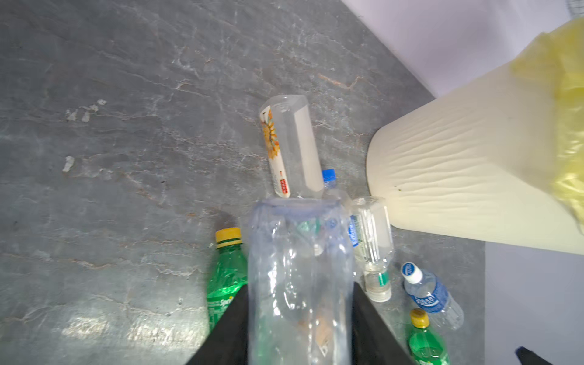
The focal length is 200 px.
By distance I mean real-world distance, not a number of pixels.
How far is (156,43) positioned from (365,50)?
0.403m

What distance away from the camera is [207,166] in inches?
10.59

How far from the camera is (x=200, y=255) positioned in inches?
9.96

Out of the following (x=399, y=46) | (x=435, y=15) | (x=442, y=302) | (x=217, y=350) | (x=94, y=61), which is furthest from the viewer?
(x=399, y=46)

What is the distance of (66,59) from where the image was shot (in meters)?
0.214

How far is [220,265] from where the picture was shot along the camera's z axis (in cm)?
23.6

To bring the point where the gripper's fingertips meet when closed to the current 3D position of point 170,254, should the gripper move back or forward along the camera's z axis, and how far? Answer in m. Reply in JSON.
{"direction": "forward", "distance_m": 0.144}

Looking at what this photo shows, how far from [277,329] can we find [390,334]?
36 millimetres

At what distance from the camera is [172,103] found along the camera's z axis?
258 mm

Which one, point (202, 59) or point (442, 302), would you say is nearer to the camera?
point (202, 59)

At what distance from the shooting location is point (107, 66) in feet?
0.758

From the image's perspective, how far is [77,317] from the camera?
0.196m

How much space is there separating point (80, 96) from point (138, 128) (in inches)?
2.23

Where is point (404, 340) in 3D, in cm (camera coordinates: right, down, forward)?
(21.7, 30.0, 41.1)

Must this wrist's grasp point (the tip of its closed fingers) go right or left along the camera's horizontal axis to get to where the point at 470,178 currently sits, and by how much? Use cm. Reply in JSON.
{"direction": "right", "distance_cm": 22.0}

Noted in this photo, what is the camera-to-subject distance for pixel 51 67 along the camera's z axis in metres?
0.209

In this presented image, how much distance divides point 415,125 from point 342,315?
345 millimetres

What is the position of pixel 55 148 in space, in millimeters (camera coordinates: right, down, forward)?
(-238, -29, 202)

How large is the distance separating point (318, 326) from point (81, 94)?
306mm

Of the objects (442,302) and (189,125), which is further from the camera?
(442,302)

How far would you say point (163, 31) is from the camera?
10.37 inches

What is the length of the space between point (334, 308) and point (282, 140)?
0.689 ft

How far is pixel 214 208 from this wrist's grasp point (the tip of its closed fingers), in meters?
0.203

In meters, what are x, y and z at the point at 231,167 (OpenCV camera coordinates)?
(-0.089, -0.016, 0.284)

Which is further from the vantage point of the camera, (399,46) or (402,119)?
(399,46)

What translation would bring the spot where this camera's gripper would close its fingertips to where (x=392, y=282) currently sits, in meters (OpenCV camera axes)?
(0.195, 0.143, 0.319)

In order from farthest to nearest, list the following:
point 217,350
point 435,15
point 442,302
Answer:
point 435,15, point 442,302, point 217,350
